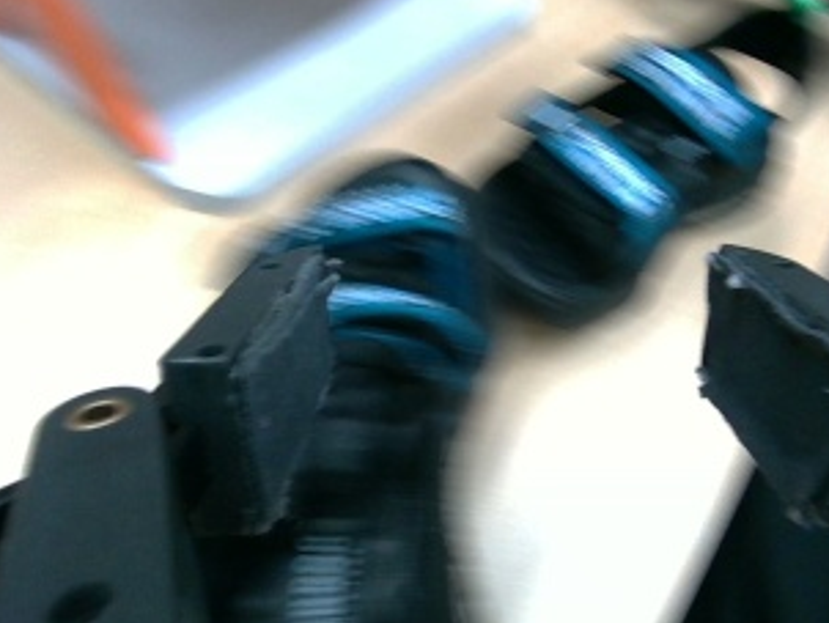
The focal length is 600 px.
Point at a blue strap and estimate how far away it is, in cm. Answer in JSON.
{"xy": [679, 78], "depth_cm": 23.2}
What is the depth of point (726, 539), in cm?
20.5
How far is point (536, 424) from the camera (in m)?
0.216
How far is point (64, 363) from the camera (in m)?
0.195
